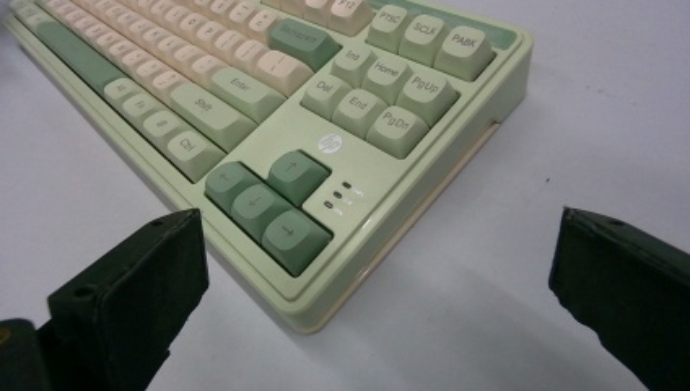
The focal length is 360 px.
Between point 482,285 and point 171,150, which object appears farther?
point 171,150

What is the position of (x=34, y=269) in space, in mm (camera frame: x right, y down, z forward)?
(-144, 35, 164)

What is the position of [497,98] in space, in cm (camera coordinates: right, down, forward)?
(6.3, -4.0, 14.6)

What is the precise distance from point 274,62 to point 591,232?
5.71 inches

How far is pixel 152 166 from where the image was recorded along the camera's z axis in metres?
0.156

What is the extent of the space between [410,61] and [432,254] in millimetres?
84

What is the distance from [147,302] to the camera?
6.7cm

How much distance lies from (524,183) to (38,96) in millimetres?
316

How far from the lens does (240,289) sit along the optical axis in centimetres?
14.0

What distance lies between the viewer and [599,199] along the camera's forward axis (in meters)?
0.136

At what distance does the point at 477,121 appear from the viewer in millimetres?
142

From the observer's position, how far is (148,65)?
190mm

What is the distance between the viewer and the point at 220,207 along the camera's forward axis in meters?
0.136

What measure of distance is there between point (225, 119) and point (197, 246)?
8.4cm

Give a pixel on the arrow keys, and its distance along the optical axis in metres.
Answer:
(269,209), 0.124 metres

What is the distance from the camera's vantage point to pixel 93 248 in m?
0.164

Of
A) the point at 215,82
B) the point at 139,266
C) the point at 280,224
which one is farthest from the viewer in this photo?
the point at 215,82

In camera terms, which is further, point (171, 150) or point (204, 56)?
point (204, 56)
